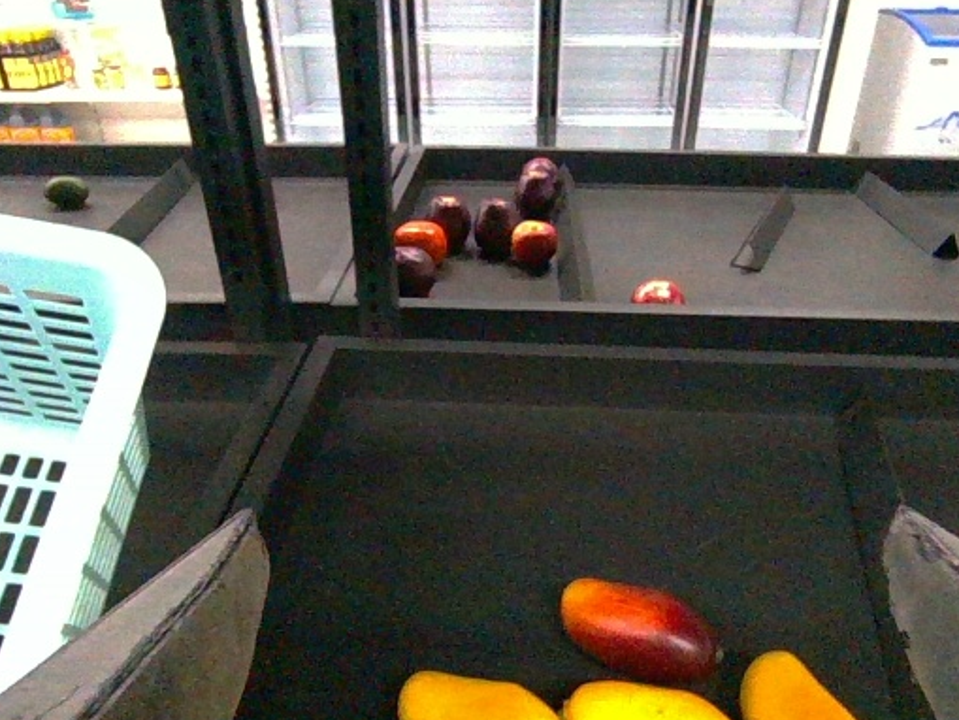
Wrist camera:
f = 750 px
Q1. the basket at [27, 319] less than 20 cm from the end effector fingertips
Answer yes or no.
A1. no

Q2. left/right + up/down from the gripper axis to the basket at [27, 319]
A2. 23.7 cm left; 9.3 cm down

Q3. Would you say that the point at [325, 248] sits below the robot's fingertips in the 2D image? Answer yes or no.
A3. no

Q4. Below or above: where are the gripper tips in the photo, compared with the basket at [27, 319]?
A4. below

